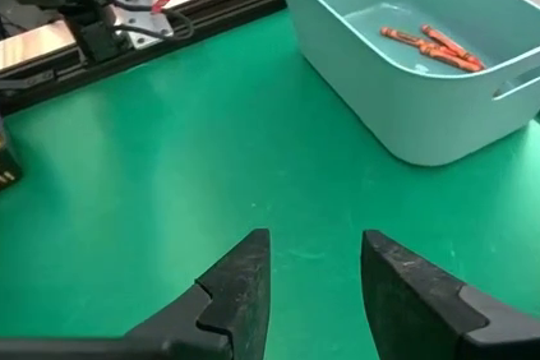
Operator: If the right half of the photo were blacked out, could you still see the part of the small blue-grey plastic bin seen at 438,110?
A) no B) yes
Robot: A
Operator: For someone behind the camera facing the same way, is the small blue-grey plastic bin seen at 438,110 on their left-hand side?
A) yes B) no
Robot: B
